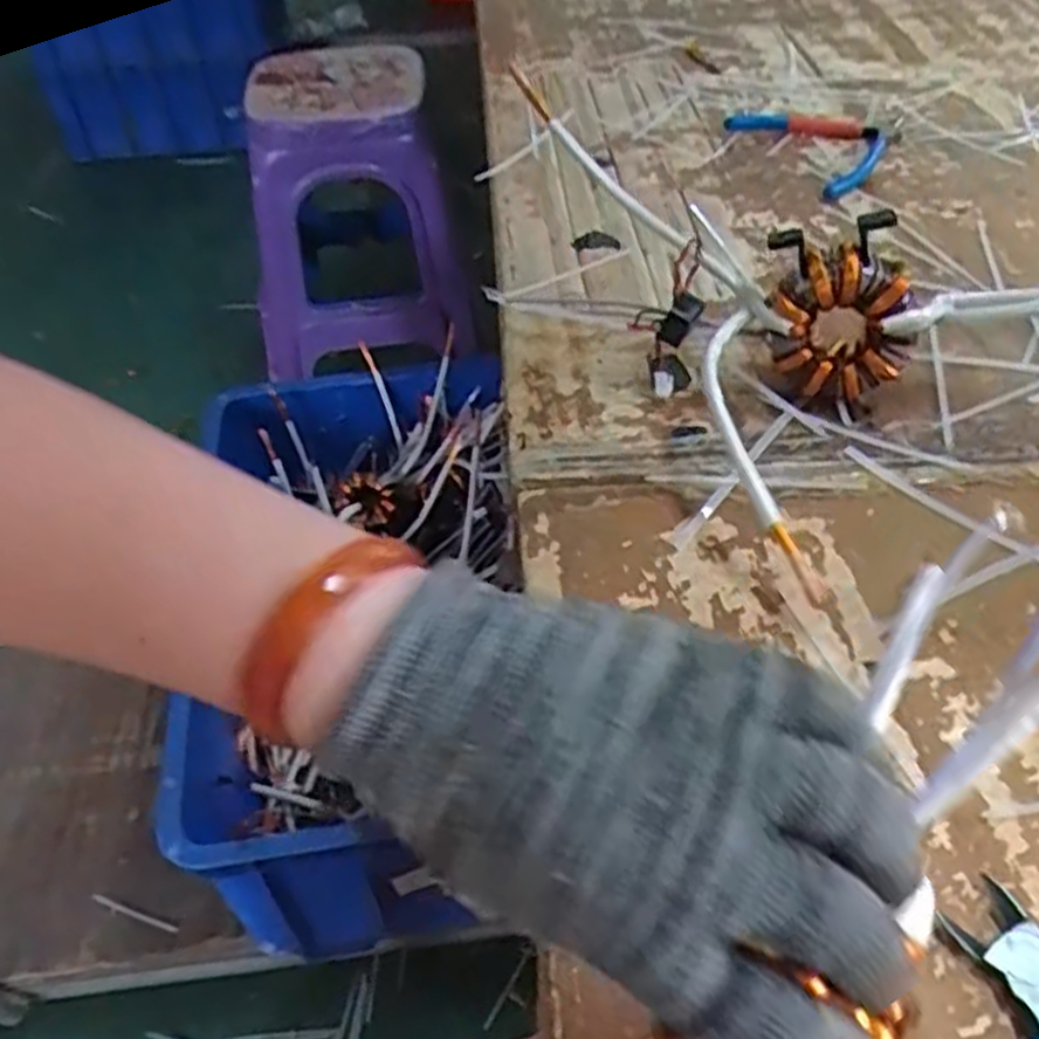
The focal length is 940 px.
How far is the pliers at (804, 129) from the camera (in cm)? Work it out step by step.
Opposite edges: (736, 112), (850, 193)
Real size parallel to the image plane ≈ 11.4 cm
Size in the image = √((850 - 736)² + (193 - 112)²) = 140 px
Depth = focal length · real size / size in the image = 940 · 11.4 / 140 = 76.5 cm
